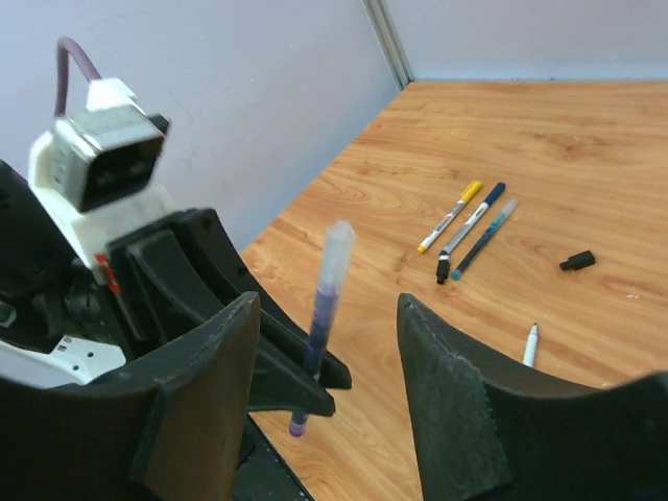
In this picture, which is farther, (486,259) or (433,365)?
(486,259)

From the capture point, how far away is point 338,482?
411 mm

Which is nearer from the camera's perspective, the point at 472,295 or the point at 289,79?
the point at 472,295

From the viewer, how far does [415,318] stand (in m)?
0.12

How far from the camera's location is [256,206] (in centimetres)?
84.1

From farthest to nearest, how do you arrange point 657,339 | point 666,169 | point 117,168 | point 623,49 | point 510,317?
point 623,49 → point 666,169 → point 510,317 → point 657,339 → point 117,168

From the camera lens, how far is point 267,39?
0.75m

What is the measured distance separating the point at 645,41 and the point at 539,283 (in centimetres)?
40.9

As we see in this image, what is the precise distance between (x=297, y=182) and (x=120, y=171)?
707 millimetres

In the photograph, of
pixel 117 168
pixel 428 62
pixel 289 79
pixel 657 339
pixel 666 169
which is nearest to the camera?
pixel 117 168

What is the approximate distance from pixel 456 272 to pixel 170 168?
0.52m

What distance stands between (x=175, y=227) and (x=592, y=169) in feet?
1.74

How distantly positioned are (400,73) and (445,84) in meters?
0.14

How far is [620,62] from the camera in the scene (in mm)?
608

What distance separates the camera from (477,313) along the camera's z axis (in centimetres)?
46.3

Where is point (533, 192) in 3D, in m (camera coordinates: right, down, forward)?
(0.272, -0.074, 0.541)

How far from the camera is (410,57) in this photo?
908 millimetres

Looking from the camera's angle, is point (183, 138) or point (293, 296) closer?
point (293, 296)

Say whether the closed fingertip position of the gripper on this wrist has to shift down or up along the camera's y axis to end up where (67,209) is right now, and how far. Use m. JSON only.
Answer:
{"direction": "up", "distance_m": 0.037}

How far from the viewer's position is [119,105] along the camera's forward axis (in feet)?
0.62

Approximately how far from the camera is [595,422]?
0.04m

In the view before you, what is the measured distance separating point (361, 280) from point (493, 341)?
206 millimetres

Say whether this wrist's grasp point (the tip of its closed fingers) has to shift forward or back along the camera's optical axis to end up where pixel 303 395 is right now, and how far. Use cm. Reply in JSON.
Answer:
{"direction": "forward", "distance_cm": 4.9}

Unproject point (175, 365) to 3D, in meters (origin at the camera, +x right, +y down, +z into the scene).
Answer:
(-0.031, 0.024, 0.081)

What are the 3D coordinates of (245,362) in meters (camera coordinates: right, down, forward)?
(-0.026, 0.035, 0.125)

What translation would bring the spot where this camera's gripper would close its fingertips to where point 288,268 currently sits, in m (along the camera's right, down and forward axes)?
(-0.064, 0.015, 0.529)

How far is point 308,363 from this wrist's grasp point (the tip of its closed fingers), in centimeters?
5.9
